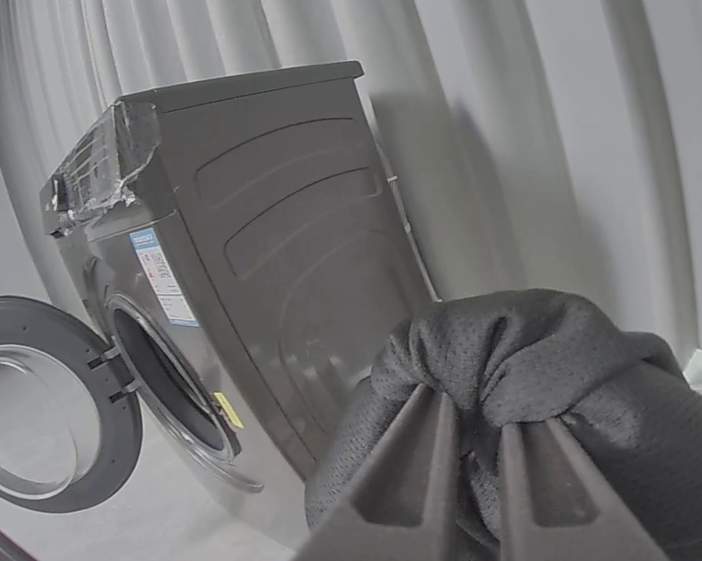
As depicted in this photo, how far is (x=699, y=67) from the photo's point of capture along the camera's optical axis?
0.410 meters

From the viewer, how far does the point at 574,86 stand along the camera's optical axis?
1.888 ft

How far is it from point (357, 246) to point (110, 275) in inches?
15.28

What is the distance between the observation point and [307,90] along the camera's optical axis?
549 mm

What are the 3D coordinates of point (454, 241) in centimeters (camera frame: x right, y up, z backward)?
(22.5, 8.2, -86.8)

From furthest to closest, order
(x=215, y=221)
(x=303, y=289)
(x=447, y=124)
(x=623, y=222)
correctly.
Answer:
(x=447, y=124)
(x=623, y=222)
(x=303, y=289)
(x=215, y=221)

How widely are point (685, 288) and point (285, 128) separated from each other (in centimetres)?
79.4

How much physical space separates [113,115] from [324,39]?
2.020ft

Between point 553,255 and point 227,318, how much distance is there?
2.029 feet

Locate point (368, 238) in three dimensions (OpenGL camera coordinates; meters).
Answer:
(0.027, 0.065, -0.640)

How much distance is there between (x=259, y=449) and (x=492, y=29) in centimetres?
76.3

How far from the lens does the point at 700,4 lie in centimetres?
34.9

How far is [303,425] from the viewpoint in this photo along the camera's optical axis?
524 mm

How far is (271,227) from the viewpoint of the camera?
505mm

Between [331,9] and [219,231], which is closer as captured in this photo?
[219,231]

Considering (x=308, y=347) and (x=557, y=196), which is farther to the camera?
(x=557, y=196)

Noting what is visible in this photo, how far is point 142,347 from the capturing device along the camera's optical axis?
2.677 ft

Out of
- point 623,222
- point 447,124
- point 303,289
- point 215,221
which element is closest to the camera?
point 215,221

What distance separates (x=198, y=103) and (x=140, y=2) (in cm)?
108.3

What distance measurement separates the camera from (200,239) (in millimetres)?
437

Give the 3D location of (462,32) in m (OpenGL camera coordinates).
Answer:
(0.182, 0.435, -0.597)

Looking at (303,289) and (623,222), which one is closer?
(303,289)

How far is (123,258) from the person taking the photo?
0.508 meters
